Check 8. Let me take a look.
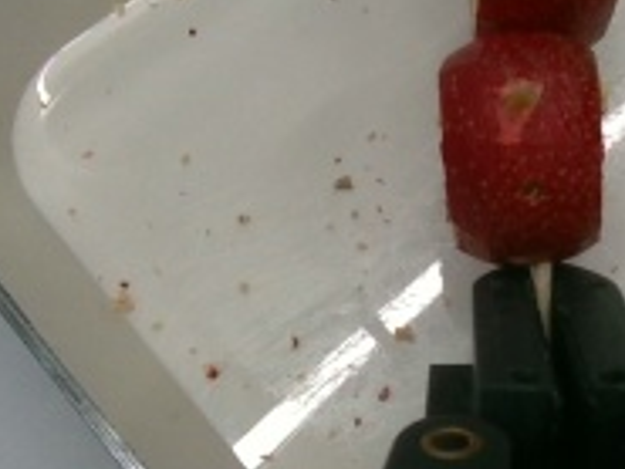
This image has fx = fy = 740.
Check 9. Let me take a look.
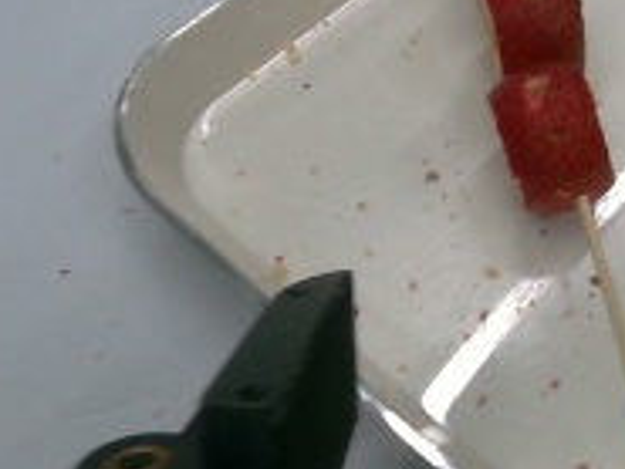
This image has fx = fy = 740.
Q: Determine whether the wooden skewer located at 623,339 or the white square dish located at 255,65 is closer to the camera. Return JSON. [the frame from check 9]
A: {"answer": "wooden skewer"}
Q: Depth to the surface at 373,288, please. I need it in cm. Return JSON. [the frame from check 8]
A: {"answer_cm": 11.9}
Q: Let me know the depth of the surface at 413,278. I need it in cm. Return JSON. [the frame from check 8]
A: {"answer_cm": 11.8}
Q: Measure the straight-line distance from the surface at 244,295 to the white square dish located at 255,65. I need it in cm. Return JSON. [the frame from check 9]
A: {"answer_cm": 6.0}
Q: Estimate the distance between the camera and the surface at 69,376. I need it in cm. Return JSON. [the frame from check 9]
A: {"answer_cm": 15.9}
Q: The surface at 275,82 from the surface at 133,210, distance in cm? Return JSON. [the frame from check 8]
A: {"answer_cm": 3.2}
